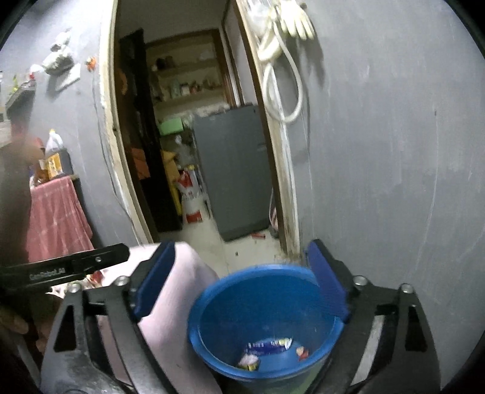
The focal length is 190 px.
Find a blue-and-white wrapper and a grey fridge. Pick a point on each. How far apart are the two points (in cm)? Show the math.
Blue-and-white wrapper: at (268, 346), depth ≈ 38.0 cm
Grey fridge: at (233, 169), depth ≈ 112.8 cm
Offset in the image plane ≈ 58.2 cm
Depth offset = 112.8 - 38.0 = 74.8 cm
Total distance = √(offset in the image plane² + depth offset²) = √(58.2² + 74.8²) = 94.8 cm
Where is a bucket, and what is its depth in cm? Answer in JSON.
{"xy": [263, 308], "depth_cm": 39.5}
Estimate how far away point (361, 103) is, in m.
0.398
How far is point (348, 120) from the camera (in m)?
0.478
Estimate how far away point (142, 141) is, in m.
1.379
